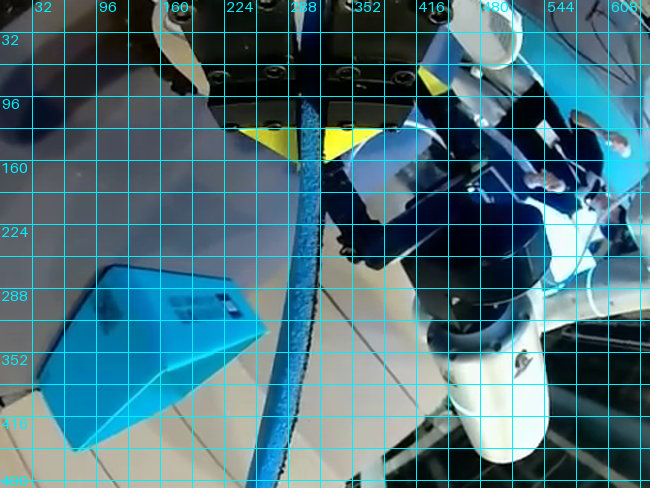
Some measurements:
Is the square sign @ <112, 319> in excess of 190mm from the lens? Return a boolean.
true

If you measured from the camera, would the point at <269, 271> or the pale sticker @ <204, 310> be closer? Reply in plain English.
It's the pale sticker @ <204, 310>.

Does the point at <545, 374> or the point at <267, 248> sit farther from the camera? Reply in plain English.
The point at <267, 248> sits farther back.

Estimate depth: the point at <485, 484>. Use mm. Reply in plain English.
Maybe 3307mm.

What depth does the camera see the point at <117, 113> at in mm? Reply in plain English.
172mm, roughly.

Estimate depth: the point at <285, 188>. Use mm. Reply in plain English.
The depth is 483mm.

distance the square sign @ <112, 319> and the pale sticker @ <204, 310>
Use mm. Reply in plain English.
~163mm

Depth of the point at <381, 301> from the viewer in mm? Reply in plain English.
1873mm or so.

